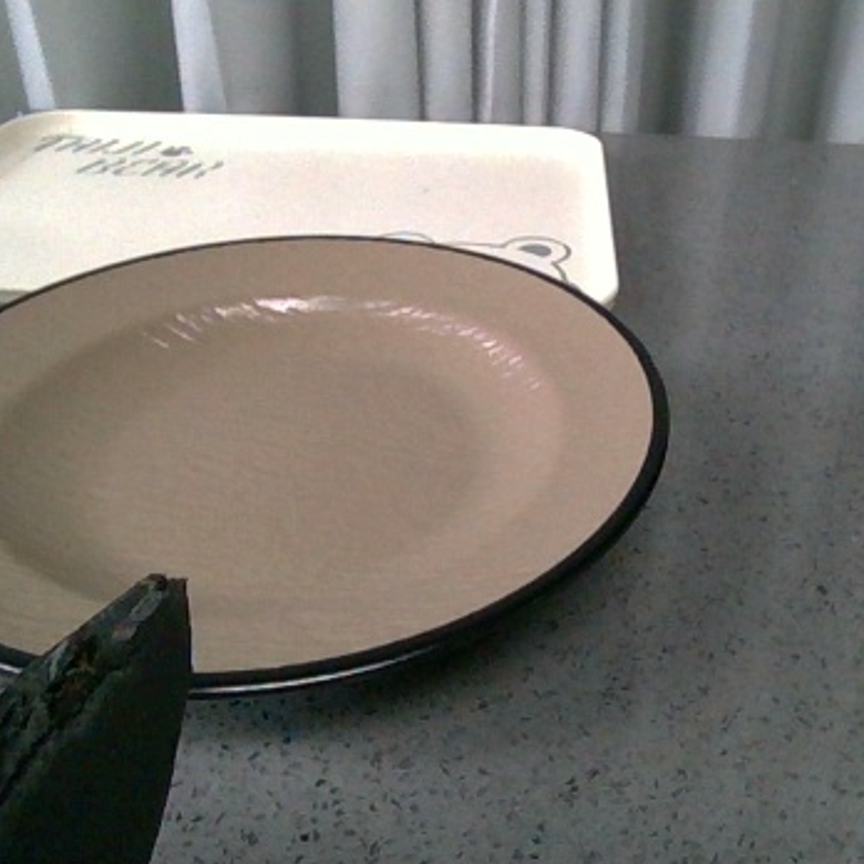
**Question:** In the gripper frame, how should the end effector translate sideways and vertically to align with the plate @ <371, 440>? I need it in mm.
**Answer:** Left by 47 millimetres; down by 105 millimetres.

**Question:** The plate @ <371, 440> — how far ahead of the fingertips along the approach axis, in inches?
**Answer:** 7.5 inches.

